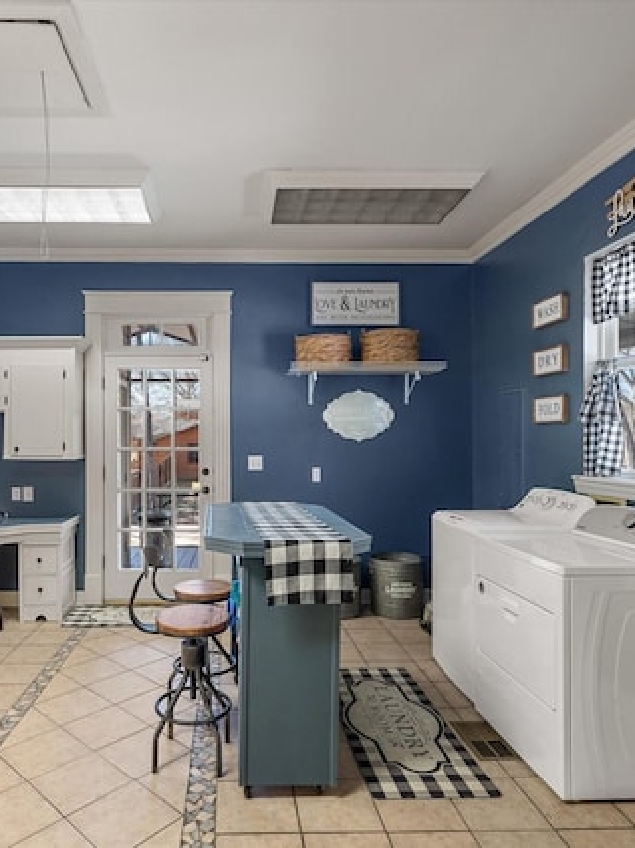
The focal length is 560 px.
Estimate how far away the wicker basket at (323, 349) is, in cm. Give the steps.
Edges: (294, 347), (352, 347)
Real size ≈ 41.8 cm
Apparent size = 352 − 294 = 58 px
Distance = focal length × real size ÷ apparent size = 560 × 41.8 ÷ 58 = 403.6 cm
